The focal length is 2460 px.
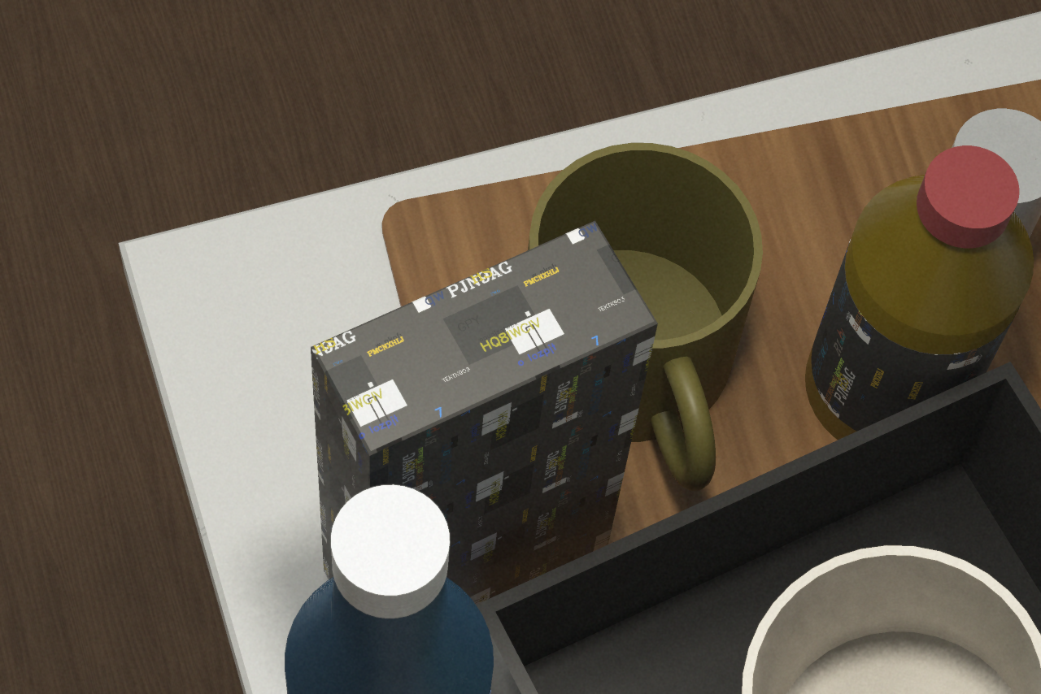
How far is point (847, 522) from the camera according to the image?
87.5 centimetres

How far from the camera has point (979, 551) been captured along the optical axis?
87.3 centimetres

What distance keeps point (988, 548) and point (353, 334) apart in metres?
0.285

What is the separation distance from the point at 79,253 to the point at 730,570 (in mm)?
1060

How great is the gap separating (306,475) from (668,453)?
0.426ft

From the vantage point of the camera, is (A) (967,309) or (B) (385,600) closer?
(B) (385,600)

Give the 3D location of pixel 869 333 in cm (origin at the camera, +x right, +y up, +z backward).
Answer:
(11.6, 0.4, -82.0)

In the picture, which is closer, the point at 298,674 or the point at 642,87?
the point at 298,674

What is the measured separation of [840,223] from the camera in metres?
0.933

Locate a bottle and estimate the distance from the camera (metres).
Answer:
(921, 291), 0.793 metres

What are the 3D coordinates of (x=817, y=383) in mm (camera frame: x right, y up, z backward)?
(106, -13, -882)

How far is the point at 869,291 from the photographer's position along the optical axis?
80.4 cm

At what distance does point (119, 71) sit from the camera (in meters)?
1.905

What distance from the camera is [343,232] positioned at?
0.923 m

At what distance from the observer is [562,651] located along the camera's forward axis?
2.786ft

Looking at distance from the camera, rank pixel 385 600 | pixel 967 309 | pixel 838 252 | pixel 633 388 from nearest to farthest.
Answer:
pixel 385 600 → pixel 633 388 → pixel 967 309 → pixel 838 252

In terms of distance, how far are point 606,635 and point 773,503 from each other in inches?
3.12

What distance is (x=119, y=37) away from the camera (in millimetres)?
1919
